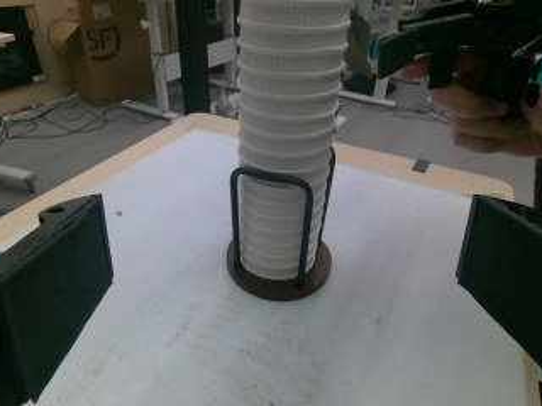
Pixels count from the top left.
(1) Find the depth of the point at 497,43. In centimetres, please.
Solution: Around 23.9 centimetres.
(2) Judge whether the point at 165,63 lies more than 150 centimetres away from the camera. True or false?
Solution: True.
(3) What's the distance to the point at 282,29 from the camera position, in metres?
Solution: Around 0.233 metres.
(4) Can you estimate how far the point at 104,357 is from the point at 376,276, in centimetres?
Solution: Around 26.3 centimetres.
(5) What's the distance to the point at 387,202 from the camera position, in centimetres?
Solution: Around 49.9 centimetres.
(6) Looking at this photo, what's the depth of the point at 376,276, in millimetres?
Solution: Around 380 millimetres.
